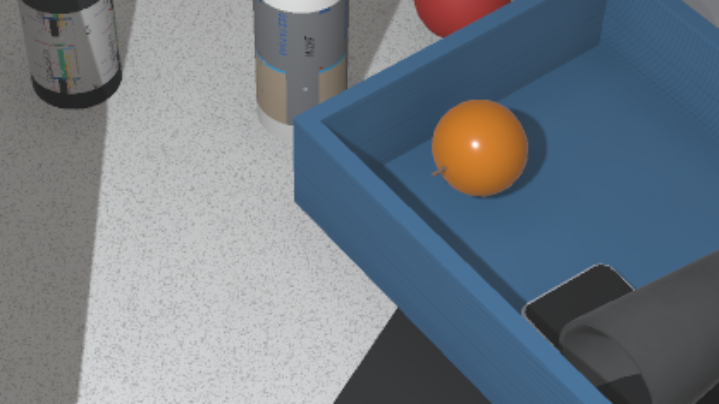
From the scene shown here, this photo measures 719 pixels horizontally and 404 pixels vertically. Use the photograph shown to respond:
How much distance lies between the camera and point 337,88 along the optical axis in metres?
1.086

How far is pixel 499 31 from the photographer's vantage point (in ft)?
3.528

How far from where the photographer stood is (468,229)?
3.456 ft

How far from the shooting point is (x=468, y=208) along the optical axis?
1.065 metres

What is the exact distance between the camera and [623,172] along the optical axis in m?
1.087

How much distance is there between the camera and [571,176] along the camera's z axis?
3.558 ft

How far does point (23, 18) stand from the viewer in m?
1.079

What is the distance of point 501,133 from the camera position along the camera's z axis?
1031 millimetres
